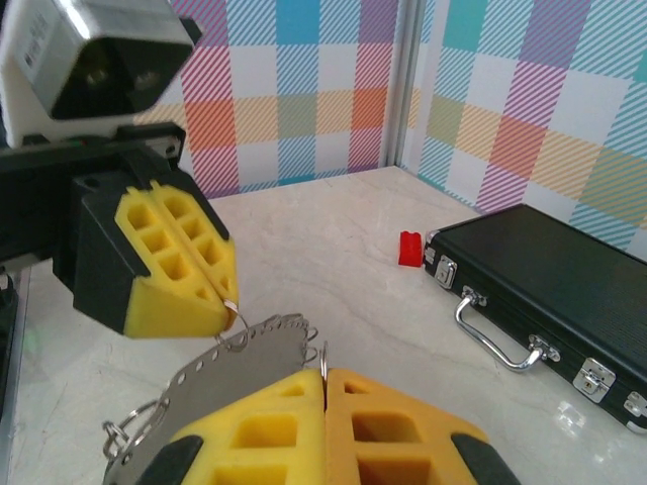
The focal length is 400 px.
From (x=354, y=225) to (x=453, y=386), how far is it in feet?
1.080

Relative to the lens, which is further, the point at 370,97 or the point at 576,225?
the point at 370,97

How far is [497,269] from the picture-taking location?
0.465m

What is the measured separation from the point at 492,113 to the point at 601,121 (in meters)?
0.182

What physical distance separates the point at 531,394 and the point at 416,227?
331mm

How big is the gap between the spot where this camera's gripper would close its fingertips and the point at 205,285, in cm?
8.1

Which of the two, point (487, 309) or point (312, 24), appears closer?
point (487, 309)

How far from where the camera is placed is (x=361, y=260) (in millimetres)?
585

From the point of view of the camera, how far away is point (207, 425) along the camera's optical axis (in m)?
0.067

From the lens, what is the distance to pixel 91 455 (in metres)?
0.329

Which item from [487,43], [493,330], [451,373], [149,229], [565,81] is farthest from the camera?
[487,43]

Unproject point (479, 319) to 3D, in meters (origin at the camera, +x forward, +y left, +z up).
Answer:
(0.483, -0.196, -0.093)

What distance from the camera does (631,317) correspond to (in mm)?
400

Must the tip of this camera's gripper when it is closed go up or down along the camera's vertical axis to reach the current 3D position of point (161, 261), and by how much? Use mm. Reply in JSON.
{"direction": "up", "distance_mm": 29}

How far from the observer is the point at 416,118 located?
0.872 meters

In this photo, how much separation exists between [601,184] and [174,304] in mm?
633

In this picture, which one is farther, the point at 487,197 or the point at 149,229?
the point at 487,197

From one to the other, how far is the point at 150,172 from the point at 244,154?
24.96 inches

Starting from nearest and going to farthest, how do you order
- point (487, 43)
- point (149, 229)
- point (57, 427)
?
1. point (149, 229)
2. point (57, 427)
3. point (487, 43)

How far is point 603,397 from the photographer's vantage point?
37.2 cm

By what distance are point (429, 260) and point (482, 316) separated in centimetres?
10.0

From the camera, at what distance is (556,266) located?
1.552ft

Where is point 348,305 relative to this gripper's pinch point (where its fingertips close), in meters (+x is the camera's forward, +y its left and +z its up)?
(0.407, -0.036, -0.042)

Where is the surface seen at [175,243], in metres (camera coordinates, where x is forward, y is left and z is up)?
(0.157, 0.057, 0.000)

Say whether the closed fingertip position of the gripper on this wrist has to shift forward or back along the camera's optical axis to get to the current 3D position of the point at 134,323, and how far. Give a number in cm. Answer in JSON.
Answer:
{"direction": "forward", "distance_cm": 6.0}

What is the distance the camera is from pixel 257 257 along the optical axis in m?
0.580

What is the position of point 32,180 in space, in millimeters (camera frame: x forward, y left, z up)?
(142, 103, 23)
